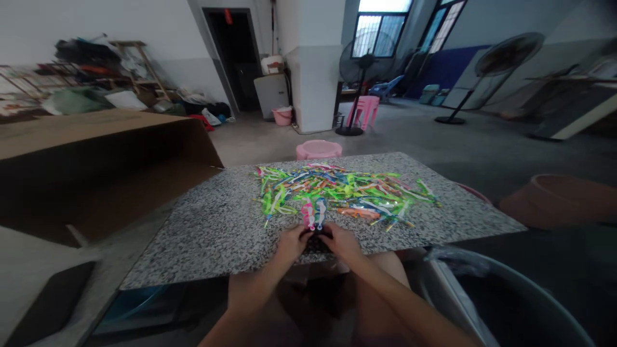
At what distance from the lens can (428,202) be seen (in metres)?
0.558

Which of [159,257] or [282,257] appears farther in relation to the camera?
[159,257]

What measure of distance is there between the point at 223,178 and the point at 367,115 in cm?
242.6

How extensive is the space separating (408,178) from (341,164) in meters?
0.310

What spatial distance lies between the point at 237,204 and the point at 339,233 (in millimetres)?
404

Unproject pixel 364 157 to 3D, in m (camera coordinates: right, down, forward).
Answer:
(0.356, -0.140, 0.864)

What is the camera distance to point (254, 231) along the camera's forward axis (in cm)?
48.1

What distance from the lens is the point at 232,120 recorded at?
10.657 ft

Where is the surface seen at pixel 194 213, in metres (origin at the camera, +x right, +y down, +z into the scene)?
(-0.386, 0.183, 0.552)

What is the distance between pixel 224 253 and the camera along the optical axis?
0.426 m

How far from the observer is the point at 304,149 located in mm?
1107

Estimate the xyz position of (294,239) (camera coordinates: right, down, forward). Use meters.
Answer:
(-0.018, 0.207, 0.371)

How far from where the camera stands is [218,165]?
0.770 meters

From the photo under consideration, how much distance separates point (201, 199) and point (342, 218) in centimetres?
54.8

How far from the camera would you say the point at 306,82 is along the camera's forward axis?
1.863 metres

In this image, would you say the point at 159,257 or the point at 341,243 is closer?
the point at 341,243

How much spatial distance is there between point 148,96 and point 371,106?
116.49 inches

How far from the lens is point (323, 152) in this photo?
1.087 m

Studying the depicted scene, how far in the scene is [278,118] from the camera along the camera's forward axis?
2.670 m

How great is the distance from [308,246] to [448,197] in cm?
58.0
